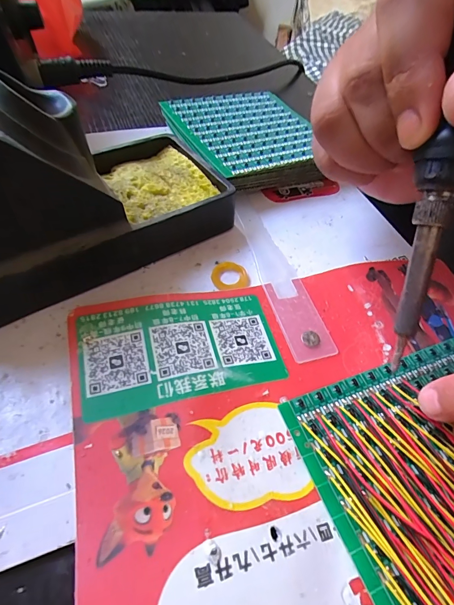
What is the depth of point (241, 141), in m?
0.232
